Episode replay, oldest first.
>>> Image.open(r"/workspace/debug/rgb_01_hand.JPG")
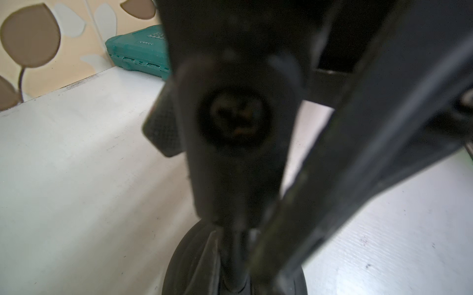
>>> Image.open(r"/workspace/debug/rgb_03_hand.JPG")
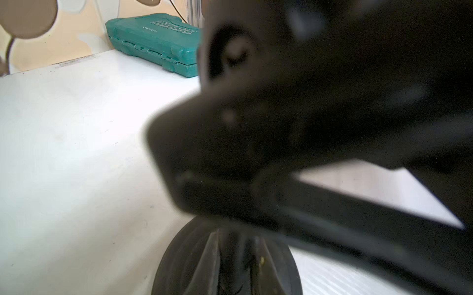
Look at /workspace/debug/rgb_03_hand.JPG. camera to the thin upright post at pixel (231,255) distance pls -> 7.1 cm
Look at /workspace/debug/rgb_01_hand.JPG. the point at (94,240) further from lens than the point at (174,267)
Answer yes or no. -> yes
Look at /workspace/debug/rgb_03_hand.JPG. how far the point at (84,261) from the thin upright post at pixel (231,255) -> 13.9 cm
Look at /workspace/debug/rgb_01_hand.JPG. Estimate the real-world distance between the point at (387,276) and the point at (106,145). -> 35.0 cm
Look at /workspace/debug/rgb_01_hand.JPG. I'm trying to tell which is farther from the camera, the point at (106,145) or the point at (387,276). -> the point at (106,145)
